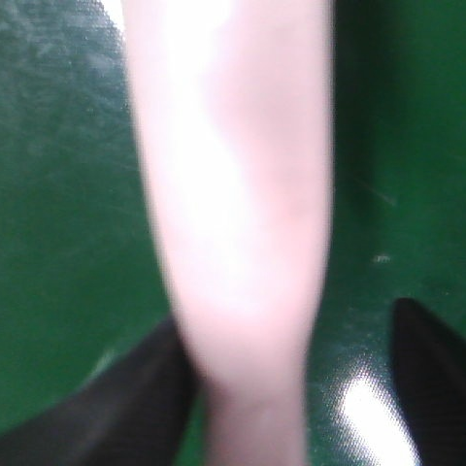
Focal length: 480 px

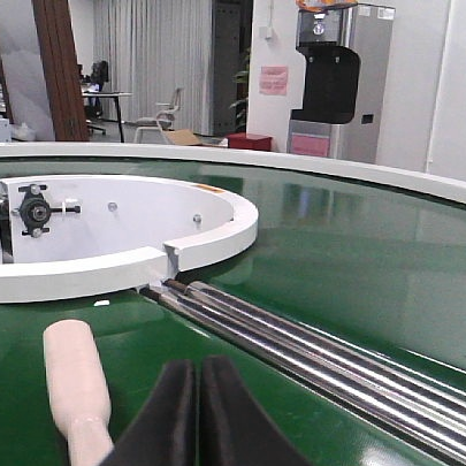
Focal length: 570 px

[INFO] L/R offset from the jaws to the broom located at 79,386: left: 3 inches
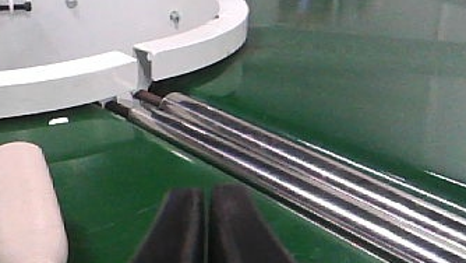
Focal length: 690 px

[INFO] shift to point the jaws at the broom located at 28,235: left: 3 inches, then down: 5 inches
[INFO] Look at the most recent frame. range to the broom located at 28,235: 14 inches
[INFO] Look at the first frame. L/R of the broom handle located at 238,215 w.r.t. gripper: left
